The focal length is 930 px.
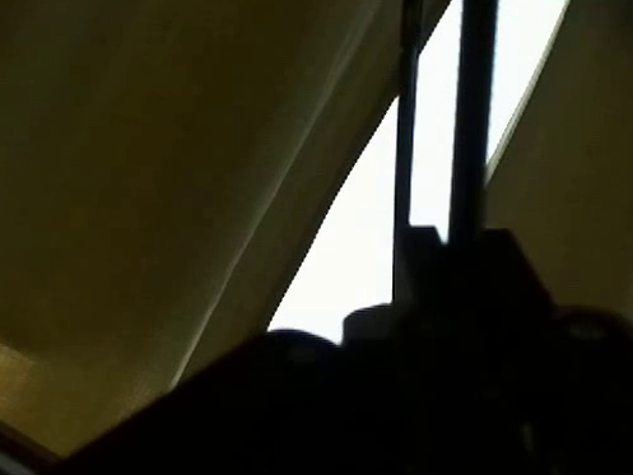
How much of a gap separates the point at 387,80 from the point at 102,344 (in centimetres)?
47.9

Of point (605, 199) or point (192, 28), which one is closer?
point (192, 28)

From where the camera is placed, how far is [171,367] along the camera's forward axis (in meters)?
1.006

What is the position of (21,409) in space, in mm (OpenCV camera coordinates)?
(-316, 183, 1000)

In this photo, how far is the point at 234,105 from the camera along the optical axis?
108.3 cm

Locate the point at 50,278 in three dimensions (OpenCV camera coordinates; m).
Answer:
(-0.294, 0.045, 1.026)

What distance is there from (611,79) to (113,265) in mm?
752

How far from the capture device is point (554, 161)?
50.21 inches

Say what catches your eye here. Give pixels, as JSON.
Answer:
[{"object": "black hanger", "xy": [480, 0]}]

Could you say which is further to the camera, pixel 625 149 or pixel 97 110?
pixel 625 149

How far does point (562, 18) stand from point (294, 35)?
1.310 feet

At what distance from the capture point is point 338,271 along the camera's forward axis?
1192 millimetres

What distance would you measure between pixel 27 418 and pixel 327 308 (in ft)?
1.275

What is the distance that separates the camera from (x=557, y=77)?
126.5 cm

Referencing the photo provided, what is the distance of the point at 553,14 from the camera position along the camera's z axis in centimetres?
131.8

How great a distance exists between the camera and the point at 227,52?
109.8 centimetres

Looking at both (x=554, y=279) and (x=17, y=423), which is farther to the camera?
(x=554, y=279)

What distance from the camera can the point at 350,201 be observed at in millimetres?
1192
